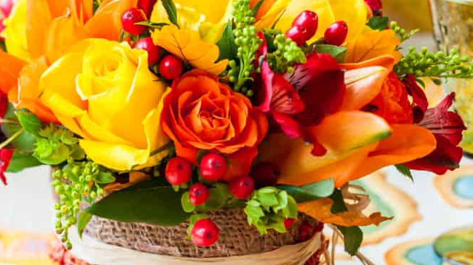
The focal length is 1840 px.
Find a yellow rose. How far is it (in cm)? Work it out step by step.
Position in the image: (108, 103)
Opposite edges: (70, 50), (151, 164)
Size in pixels = sqrt((151 - 70)^2 + (164 - 50)^2) = 140 px
True size ≈ 5.8 cm
Distance = focal length * true size / size in pixels = 1840 * 5.8 / 140 = 76.2 cm
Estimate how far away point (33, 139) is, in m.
0.80
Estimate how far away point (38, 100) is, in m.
0.78
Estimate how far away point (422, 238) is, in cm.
100.2
